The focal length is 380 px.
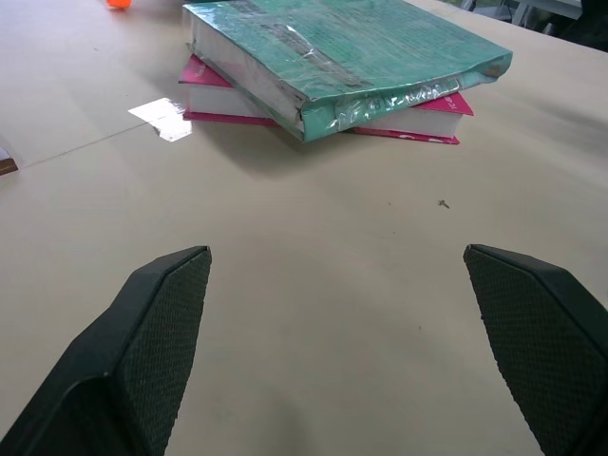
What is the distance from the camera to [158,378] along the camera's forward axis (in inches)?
2.63

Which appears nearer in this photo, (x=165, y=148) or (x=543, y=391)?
(x=543, y=391)

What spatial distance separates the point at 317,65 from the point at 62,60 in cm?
22.5

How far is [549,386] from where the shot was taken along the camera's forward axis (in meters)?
0.069

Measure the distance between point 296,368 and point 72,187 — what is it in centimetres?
16.1

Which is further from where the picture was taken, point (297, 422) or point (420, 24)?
point (420, 24)

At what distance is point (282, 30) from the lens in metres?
0.291

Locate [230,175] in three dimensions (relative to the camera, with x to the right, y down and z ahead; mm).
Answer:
(-45, -33, 230)

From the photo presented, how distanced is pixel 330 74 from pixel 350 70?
0.020 metres

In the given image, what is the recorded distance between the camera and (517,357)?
79mm

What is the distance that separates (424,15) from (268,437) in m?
0.404

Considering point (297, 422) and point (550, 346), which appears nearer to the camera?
point (550, 346)

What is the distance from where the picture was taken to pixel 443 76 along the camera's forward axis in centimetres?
27.8

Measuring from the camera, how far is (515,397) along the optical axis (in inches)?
3.12

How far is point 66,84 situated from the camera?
0.938 feet

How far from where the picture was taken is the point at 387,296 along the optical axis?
17.4 centimetres

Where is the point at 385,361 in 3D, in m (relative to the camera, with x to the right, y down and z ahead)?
(0.031, 0.052, 0.145)

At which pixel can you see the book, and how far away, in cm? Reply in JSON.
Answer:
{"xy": [342, 52], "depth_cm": 27.8}
